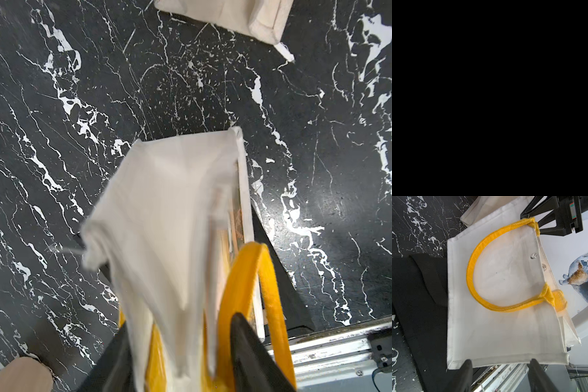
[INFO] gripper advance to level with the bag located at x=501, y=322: 10.3 cm
